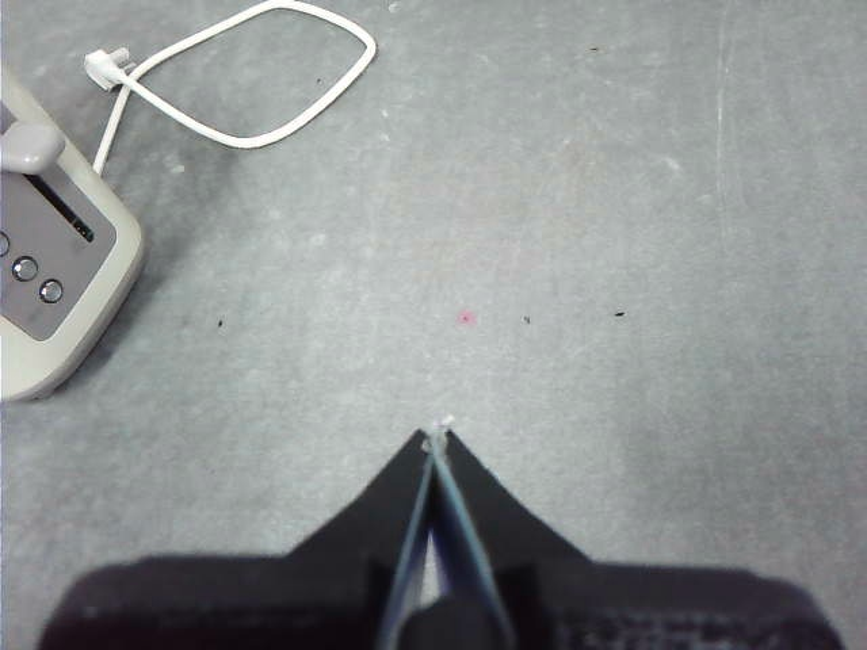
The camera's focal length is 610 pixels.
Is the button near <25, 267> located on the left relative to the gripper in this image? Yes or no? Yes
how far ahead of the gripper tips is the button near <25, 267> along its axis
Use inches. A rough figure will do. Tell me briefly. About 8 inches, forward only.
